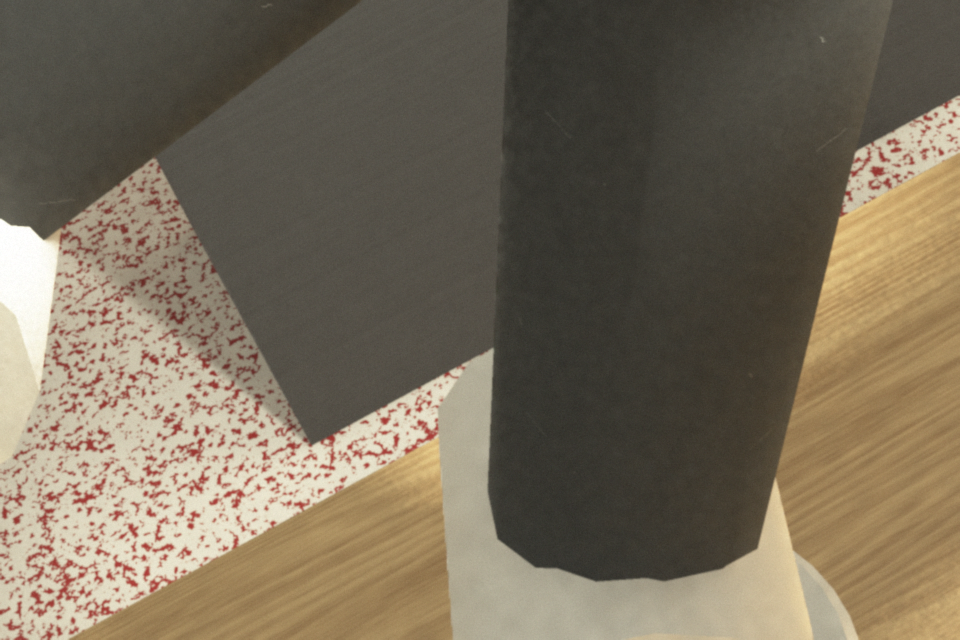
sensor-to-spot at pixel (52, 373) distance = 67.3 in
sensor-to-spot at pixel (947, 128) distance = 64.2 in
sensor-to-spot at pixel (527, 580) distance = 19.1 in
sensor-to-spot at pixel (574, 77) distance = 14.0 in
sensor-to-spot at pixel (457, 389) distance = 21.9 in
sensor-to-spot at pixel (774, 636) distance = 18.7 in
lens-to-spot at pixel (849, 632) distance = 23.2 in
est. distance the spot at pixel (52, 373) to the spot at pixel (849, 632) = 49.3 in
